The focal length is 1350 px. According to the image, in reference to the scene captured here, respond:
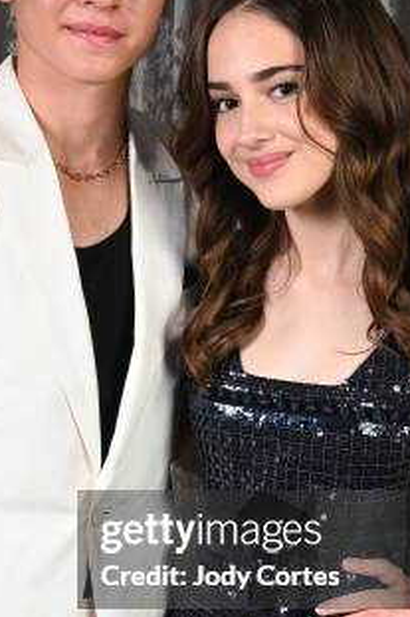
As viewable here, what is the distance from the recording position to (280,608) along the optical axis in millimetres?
1676

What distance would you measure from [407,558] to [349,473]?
312 mm

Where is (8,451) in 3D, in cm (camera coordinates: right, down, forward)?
(-23, 17, 159)

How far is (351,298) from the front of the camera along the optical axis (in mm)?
1751

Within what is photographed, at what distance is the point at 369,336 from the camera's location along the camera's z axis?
1.70m

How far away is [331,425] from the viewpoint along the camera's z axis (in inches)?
64.9

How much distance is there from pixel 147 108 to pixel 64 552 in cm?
132

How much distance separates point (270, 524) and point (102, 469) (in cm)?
23

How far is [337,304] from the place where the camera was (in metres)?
1.75

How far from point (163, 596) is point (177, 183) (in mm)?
575

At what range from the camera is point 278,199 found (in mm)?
1694

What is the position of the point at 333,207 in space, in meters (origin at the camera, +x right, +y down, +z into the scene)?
(0.17, -0.13, 1.79)

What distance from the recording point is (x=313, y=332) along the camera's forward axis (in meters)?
1.74

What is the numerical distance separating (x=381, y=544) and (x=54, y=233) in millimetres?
579

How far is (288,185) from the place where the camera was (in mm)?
1692

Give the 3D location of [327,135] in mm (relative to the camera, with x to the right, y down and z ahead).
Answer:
(153, -215, 1699)

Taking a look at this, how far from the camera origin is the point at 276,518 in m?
1.69

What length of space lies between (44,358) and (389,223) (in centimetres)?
47
